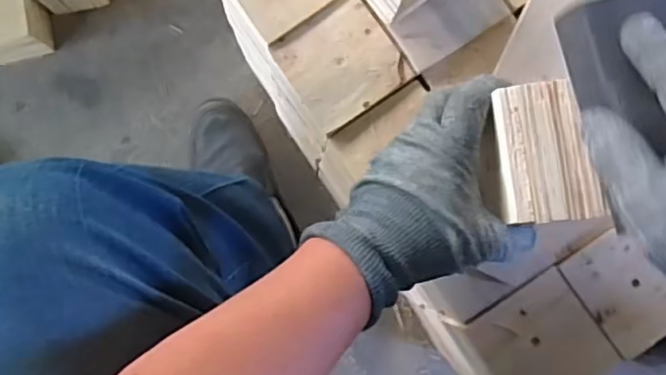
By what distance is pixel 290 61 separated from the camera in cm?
51.2

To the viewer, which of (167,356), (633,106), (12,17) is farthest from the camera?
(12,17)

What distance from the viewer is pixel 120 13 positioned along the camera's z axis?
0.840 meters

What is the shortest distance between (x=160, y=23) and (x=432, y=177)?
1.888ft

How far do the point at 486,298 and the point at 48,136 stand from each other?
0.623m

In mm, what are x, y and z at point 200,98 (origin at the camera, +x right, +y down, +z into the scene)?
(-182, -123, 823)

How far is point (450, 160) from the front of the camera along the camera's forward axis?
15.83 inches

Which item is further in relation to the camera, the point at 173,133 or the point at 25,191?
the point at 173,133

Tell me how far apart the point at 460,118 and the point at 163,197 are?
0.203 meters

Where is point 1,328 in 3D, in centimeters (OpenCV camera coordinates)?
(-16.7, 7.1, 29.4)

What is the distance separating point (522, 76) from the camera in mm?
505

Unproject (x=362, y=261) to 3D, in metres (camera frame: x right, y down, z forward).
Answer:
(0.017, 0.045, 0.372)

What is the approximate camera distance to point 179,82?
823 millimetres

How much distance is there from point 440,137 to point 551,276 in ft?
0.581

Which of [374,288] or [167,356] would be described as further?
[374,288]

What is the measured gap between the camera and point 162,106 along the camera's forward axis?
0.821 metres

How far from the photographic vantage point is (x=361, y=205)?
0.412m

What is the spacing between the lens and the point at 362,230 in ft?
1.274

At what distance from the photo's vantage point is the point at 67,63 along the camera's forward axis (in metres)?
0.840

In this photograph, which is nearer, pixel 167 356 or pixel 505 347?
pixel 167 356

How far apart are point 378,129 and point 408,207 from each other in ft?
0.436

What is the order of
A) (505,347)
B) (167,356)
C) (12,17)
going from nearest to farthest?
1. (167,356)
2. (505,347)
3. (12,17)

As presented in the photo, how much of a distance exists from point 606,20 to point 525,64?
5.01 inches
